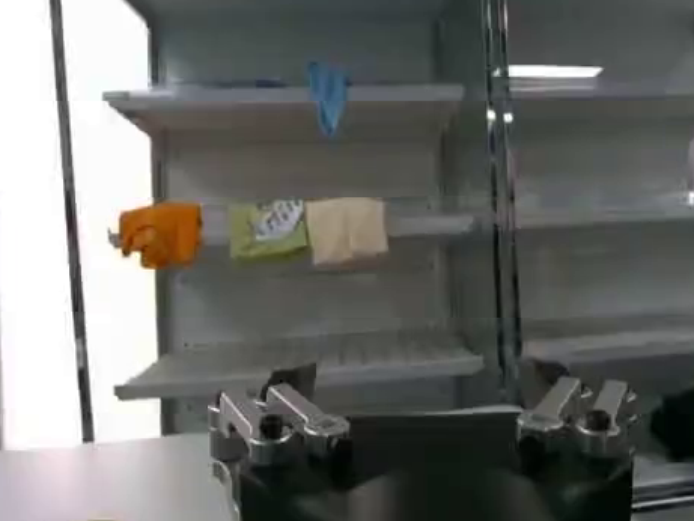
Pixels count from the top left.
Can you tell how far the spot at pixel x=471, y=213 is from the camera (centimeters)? 129.9
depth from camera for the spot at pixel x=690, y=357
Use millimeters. 1572
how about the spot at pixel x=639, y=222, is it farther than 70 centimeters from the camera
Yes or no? yes
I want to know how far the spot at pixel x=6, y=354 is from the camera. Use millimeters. 1888
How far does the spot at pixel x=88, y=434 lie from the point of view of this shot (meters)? 1.154
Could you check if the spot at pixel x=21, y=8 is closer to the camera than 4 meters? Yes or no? yes
